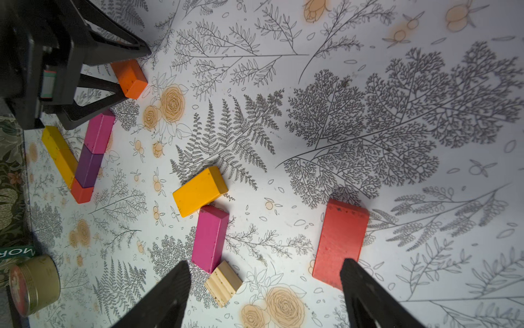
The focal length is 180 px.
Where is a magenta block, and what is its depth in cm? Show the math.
Position in the image: (211, 227)
Opposite edges: (203, 270), (215, 208)
Size in pixels = √((215 - 203)² + (270 - 208)²) = 63 px
True size ≈ 6.3 cm
Depth = focal length × true size / size in pixels = 180 × 6.3 / 63 = 18.0 cm
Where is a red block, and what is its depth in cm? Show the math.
Position in the image: (346, 219)
Opposite edges: (329, 284), (349, 204)
Size in pixels = √((349 - 329)² + (284 - 204)²) = 82 px
True size ≈ 6.2 cm
Depth = focal length × true size / size in pixels = 180 × 6.2 / 82 = 13.6 cm
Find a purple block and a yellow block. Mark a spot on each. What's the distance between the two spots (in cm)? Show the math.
Purple block: pixel (90, 161), depth ≈ 27.3 cm
Yellow block: pixel (204, 188), depth ≈ 18.8 cm
Offset across the image ≈ 20.0 cm
Depth offset = 27.3 - 18.8 = 8.5 cm
Distance = √(offset across the image² + depth offset²) = √(20.0² + 8.5²) = 21.7 cm
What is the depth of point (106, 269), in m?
0.299
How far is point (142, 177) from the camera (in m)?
0.249
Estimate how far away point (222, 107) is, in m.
0.190
